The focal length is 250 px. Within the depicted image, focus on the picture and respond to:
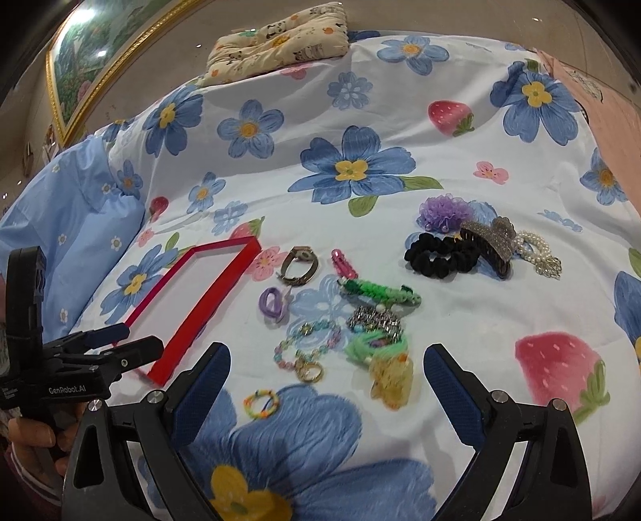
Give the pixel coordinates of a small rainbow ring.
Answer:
[261, 404]

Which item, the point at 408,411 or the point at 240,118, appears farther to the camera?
the point at 240,118

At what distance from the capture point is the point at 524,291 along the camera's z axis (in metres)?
0.203

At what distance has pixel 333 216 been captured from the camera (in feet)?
1.356

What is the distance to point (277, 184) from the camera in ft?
1.874

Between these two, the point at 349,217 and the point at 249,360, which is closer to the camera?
the point at 249,360

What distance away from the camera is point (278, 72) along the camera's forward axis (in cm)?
46.0

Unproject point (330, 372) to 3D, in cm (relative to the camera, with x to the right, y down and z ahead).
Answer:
(0.4, 8.8, 21.2)

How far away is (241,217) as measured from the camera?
54.4 centimetres

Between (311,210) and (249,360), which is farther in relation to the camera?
(311,210)

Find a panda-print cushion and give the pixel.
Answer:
(280, 36)

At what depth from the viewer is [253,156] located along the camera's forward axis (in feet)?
1.893

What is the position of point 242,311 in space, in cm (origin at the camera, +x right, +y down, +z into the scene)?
(-11.1, 4.8, 31.2)

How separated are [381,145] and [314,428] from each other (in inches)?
22.81

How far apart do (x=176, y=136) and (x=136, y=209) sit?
0.332 metres

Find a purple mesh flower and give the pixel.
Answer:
(442, 212)

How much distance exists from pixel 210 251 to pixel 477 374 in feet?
1.653

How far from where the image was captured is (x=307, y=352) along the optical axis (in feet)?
0.779

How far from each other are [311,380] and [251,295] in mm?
170

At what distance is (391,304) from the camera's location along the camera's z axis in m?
0.245
